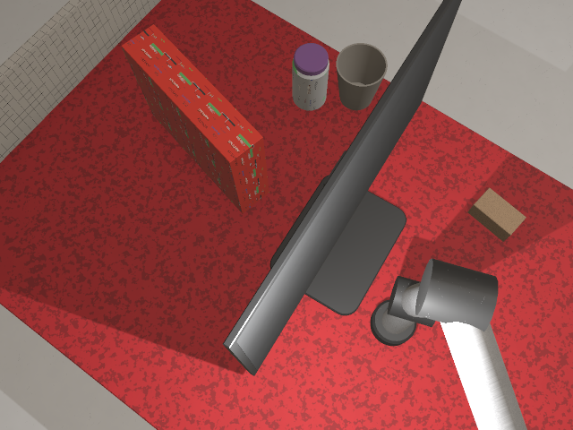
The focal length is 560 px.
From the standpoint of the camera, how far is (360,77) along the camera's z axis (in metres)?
1.080

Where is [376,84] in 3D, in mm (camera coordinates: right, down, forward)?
(159, -229, 985)

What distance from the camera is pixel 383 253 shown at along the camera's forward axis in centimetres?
96.7

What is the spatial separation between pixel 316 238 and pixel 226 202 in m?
0.390

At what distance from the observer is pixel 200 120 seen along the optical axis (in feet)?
2.729

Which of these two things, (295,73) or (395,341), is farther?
(295,73)

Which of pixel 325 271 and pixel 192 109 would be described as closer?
pixel 192 109

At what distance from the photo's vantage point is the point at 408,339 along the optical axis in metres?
0.895

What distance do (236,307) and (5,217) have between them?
0.446 metres

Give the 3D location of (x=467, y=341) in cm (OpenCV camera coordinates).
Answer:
(16.2, 11.3, 49.8)

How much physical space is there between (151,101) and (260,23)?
1.014 ft

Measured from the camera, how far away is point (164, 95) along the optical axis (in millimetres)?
864

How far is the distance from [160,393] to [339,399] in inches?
11.27

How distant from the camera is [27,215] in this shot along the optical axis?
1012 mm

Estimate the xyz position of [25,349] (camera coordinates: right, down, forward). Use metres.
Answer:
(-0.742, 0.383, 1.618)

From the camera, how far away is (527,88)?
1894 millimetres

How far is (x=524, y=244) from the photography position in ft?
3.214

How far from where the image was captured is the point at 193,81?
855mm

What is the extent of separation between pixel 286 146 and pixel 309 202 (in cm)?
12.3

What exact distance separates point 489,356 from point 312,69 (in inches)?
23.91

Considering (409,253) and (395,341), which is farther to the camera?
(409,253)
